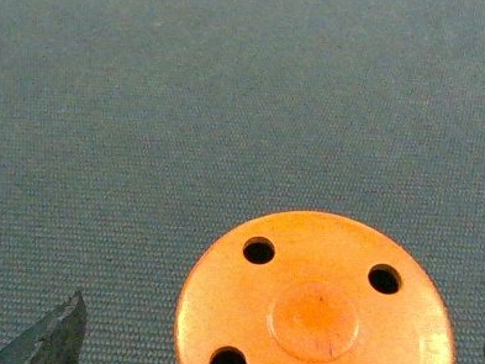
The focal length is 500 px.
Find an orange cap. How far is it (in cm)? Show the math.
Location: (315, 343)
Opposite edges: (177, 357), (452, 341)
Apparent size = √((452 − 177)² + (357 − 341)²) = 275 px
Physical size ≈ 4.2 cm
Distance = focal length × physical size ÷ apparent size = 500 × 4.2 ÷ 275 = 7.6 cm
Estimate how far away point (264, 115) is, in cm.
22.8
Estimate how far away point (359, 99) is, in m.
0.237
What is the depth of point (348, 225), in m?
0.088
